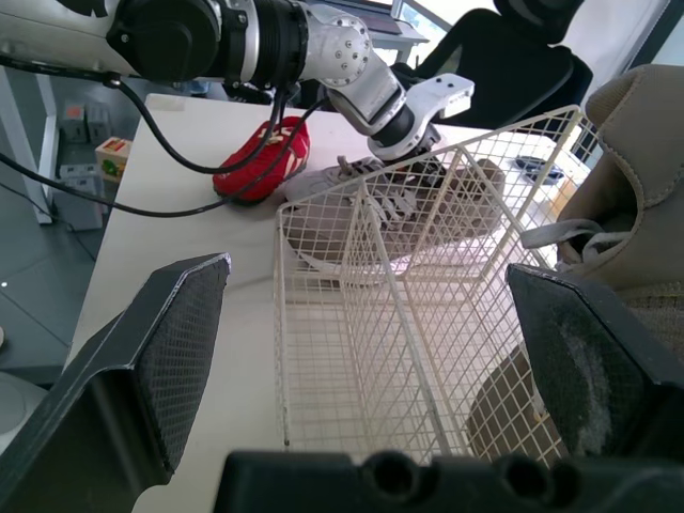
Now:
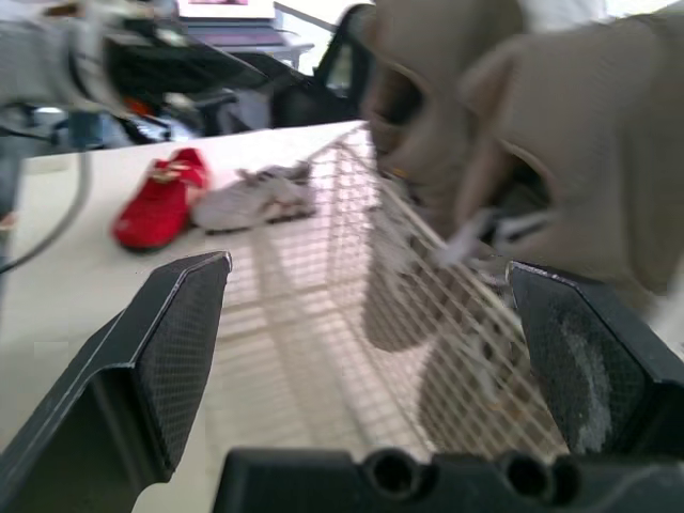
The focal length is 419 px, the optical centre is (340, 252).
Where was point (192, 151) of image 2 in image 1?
[302, 121]
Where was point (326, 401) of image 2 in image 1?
[381, 391]
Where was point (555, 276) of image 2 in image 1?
on the gripper
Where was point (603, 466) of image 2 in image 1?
on the gripper
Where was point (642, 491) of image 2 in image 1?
on the gripper
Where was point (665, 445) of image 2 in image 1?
on the gripper
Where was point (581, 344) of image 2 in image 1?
on the gripper
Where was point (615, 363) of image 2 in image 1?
on the gripper
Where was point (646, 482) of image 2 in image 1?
on the gripper
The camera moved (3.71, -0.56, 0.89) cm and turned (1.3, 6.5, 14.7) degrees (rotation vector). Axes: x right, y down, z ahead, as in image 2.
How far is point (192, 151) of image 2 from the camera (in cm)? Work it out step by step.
Same point in image 1: (302, 121)
Lens distortion: small
Without the rotation = (302, 121) rotated by (-1.3, -6.5, -14.7) degrees = (223, 149)
Shift in x = 223 − 192 = 31 px
Pixels from centre = 223 − 340 = -117 px
Depth = (focal length × move right − pixels from centre × move ahead) / shift = (419 × 3.71 − (-117) × 0.89) / 31 = (1554.49 − (-104.13)) / 31 = 1658.62 / 31 = 53.5 cm
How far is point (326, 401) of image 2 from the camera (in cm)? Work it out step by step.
Same point in image 1: (381, 391)
Lens distortion: small
Without the rotation = (381, 391) rotated by (-1.3, -6.5, -14.7) degrees = (369, 391)
Shift in x = 369 − 326 = 43 px
Pixels from centre = 369 − 340 = 29 px
Depth = (focal length × move right − pixels from centre × move ahead) / shift = (419 × 3.71 − 29 × 0.89) / 43 = (1554.49 − 25.81) / 43 = 1528.68 / 43 = 35.6 cm
